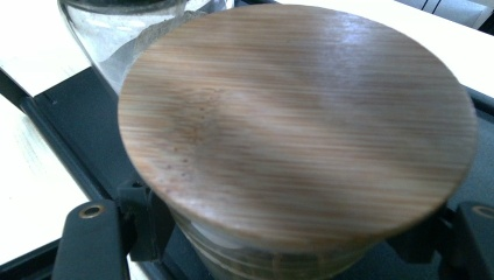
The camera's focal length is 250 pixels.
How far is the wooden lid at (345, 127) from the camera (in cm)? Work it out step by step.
Physical size ≈ 5.8 cm
Edges: (120, 127), (475, 127)
Apparent size = 475 - 120 = 355 px
Depth = focal length · physical size / apparent size = 250 · 5.8 / 355 = 4.1 cm
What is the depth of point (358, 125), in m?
0.042
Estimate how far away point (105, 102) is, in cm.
16.5
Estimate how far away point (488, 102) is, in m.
0.156
